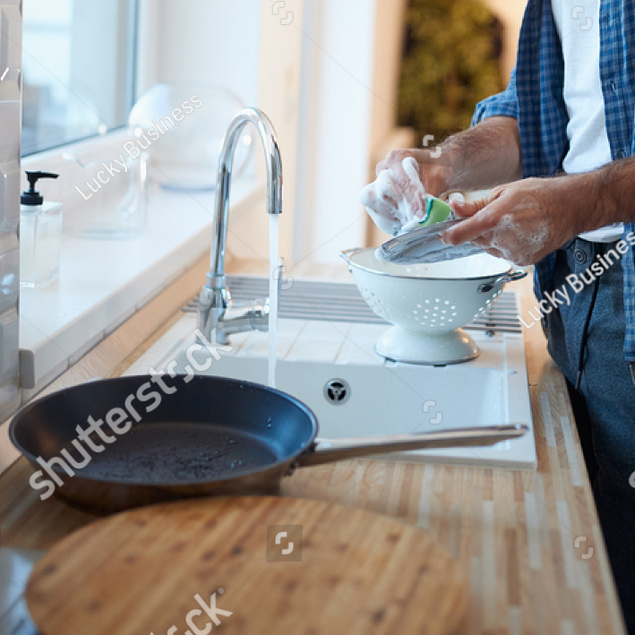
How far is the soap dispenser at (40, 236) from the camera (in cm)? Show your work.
Endpoints: (40, 171), (40, 285)
Real size ≈ 14.6 cm
Apparent size = 285 − 171 = 114 px
Focal length ≈ 1020 px
Depth = focal length × real size / apparent size = 1020 × 14.6 / 114 = 130.6 cm
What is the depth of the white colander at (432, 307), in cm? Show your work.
Endpoints: (348, 266), (524, 273)
Real size ≈ 22.2 cm
Apparent size = √((524 − 348)² + (273 − 266)²) = 176 px
Depth = focal length × real size / apparent size = 1020 × 22.2 / 176 = 128.7 cm
